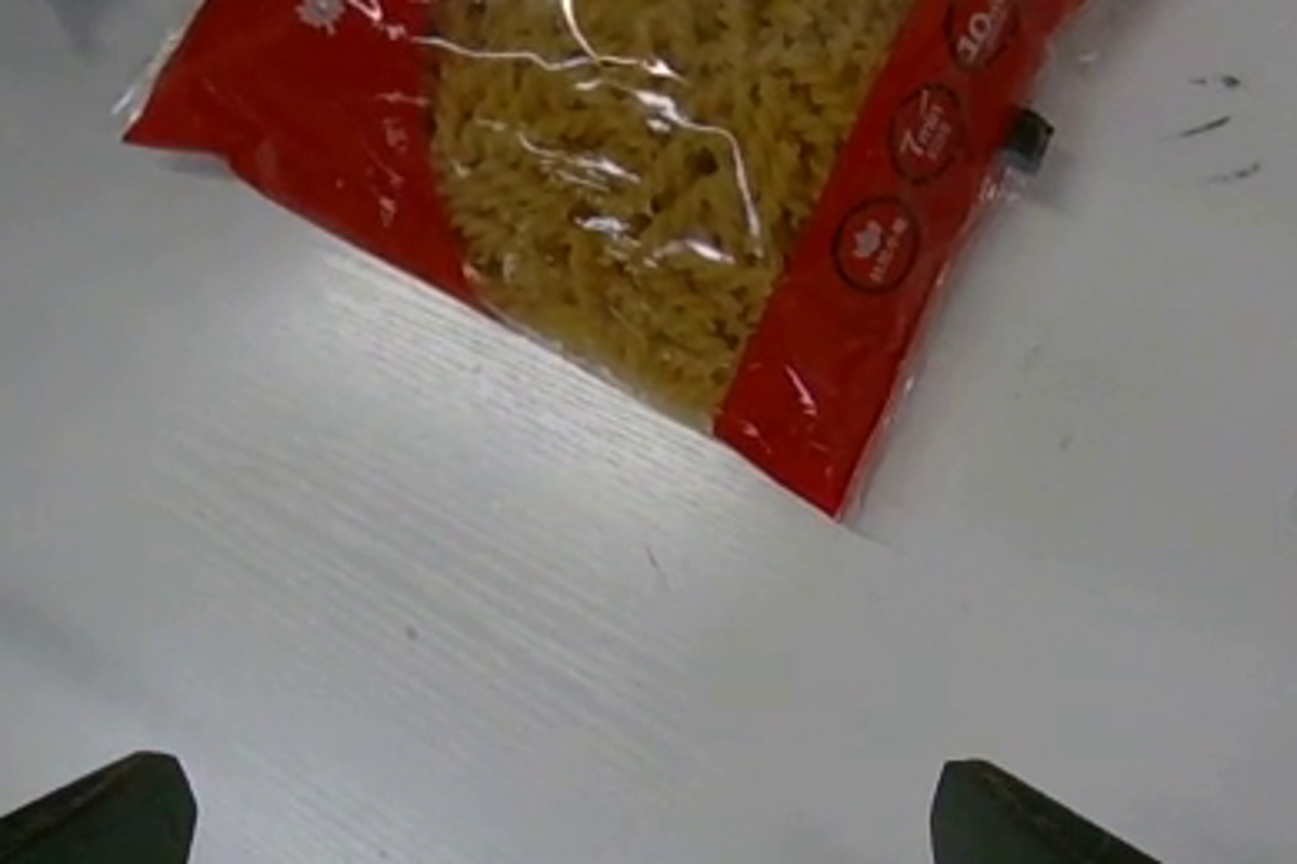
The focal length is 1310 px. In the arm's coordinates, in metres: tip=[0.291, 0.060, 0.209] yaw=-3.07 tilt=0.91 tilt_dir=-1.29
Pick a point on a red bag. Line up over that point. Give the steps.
Red bag: pixel (668, 91)
Going straight down, the gripper lands at: (781, 699)
Error right in the picture ≈ -0.021 m
Error up in the picture ≈ 0.143 m
Picture right, in the arm's axes = (cos(yaw), sin(yaw)) = (cos(-3.07), sin(-3.07)) = (-0.997, -0.072)
Picture up, in the arm's axes = (-sin(yaw), cos(yaw)) = (0.072, -0.997)
Move = error right * picture right + error up * picture up = -0.021 * (-0.997, -0.072) + 0.143 * (0.072, -0.997) = (0.031, -0.141) m
Goal = tip + move = (0.291, 0.060) + (0.031, -0.141) = (0.322, -0.081) m
Length of the move = sqrt(0.031^2 + (-0.141)^2) = 0.144 m
Lined up to begin with (within 0.02 m)? 0.144 >= 0.02, so no
